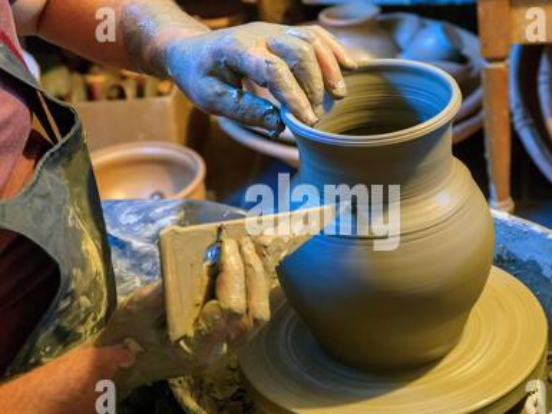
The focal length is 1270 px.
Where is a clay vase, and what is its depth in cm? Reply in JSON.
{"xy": [430, 221], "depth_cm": 109.1}
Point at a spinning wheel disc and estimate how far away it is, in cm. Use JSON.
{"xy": [415, 391], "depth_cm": 114.4}
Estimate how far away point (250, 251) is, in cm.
101.9
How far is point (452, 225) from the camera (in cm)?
109.8
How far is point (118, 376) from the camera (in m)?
1.068
